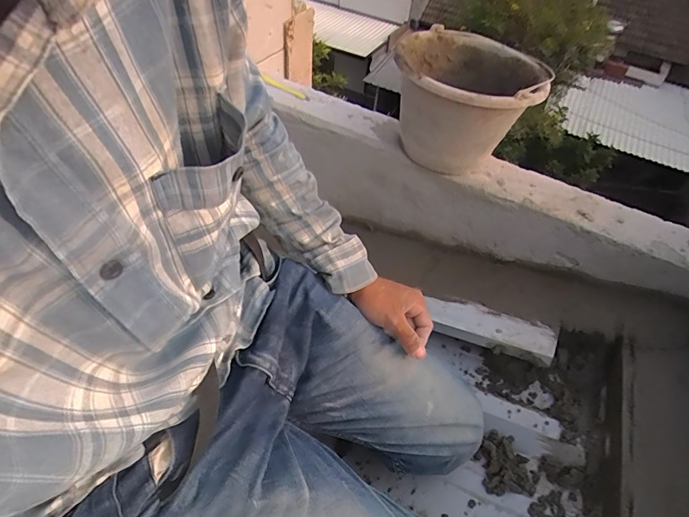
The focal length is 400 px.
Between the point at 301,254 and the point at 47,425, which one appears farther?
the point at 301,254

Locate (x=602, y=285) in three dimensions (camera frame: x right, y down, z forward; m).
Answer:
(0.436, 0.045, 0.682)

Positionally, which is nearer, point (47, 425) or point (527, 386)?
point (47, 425)

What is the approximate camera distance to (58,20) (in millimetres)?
148

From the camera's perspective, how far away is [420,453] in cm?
50.5

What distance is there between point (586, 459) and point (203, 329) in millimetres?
552

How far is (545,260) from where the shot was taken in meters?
0.723

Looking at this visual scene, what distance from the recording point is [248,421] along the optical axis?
1.287 ft

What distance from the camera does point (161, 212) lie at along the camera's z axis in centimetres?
24.8

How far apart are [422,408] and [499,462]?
0.580ft

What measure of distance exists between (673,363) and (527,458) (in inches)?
10.37

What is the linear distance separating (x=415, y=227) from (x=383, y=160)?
0.150m

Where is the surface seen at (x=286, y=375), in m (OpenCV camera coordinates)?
(-0.062, 0.124, 0.427)

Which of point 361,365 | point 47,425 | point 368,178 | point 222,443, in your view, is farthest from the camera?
point 368,178

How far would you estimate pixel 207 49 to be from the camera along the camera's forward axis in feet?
0.838

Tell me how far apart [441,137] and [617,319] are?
0.411m

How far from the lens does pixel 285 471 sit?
14.67 inches

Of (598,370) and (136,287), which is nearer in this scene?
(136,287)

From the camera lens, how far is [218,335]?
33.9 centimetres

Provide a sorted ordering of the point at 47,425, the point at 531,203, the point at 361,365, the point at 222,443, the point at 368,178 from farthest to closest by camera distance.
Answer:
the point at 368,178 → the point at 531,203 → the point at 361,365 → the point at 222,443 → the point at 47,425

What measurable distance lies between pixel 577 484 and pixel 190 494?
50.9cm

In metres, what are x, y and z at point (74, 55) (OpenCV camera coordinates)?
(-0.120, -0.090, 0.179)

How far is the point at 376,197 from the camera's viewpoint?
814mm
